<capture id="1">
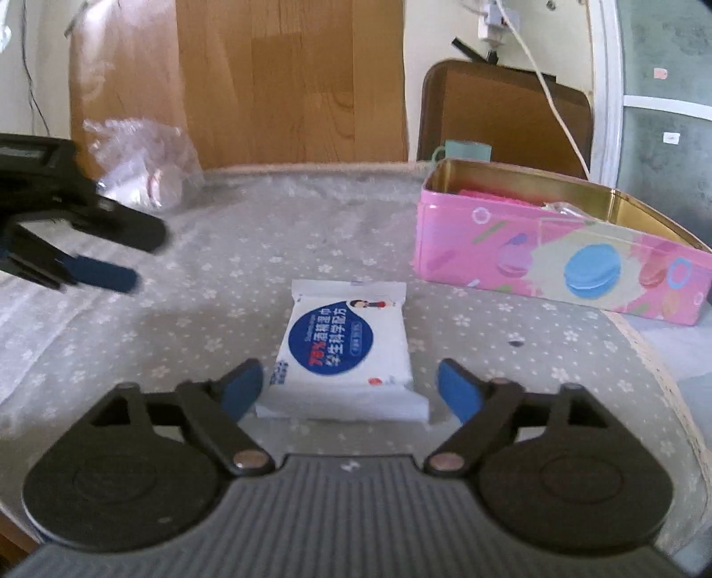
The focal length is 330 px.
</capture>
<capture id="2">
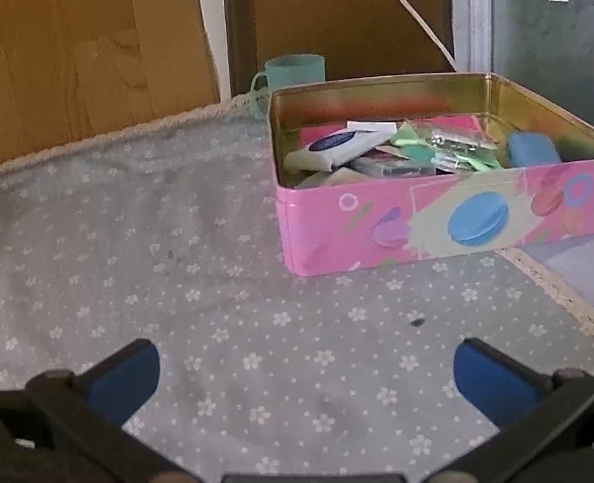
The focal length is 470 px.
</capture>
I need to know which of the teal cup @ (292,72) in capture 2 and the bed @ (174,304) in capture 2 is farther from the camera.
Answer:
The teal cup
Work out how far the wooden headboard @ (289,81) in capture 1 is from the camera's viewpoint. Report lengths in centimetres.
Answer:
50.7 cm
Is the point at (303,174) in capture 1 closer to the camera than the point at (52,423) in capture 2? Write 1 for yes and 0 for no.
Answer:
0
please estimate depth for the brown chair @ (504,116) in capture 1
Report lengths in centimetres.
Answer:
49.7 cm
